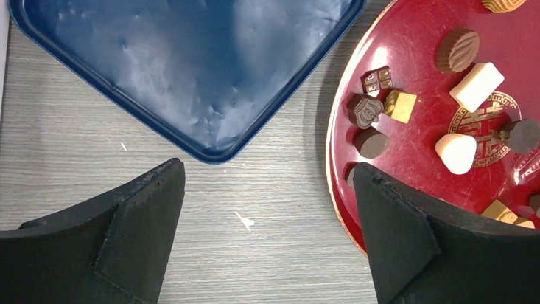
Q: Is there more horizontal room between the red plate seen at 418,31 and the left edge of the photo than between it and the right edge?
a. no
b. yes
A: b. yes
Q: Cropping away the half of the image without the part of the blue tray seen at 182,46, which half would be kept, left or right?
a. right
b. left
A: b. left
